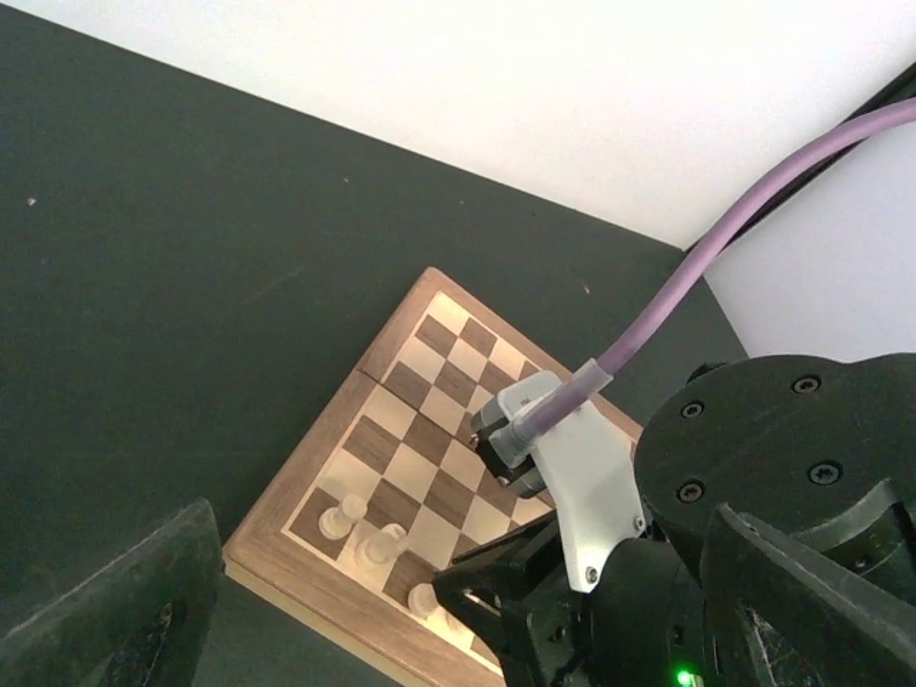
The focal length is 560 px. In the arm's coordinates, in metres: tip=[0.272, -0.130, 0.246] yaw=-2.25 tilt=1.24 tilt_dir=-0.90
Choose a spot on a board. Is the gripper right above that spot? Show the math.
Board: pixel (390, 442)
Going straight down, the gripper lands: below the picture
Error right in the picture ≈ 0.071 m
Error up in the picture ≈ 0.151 m
Picture right, in the arm's axes = (cos(yaw), sin(yaw)) = (cos(-2.25), sin(-2.25)) = (-0.628, -0.778)
Picture up, in the arm's axes = (-sin(yaw), cos(yaw)) = (0.778, -0.628)
Move = error right × picture right + error up × picture up = 0.071 × (-0.628, -0.778) + 0.151 × (0.778, -0.628) = (0.073, -0.150) m
Target = tip + move = (0.272, -0.130) + (0.073, -0.150) = (0.345, -0.280) m
Length of the move = √(0.073² + (-0.150)²) = 0.167 m
Lined up (within 0.02 m)? 0.167 ≥ 0.02, so no
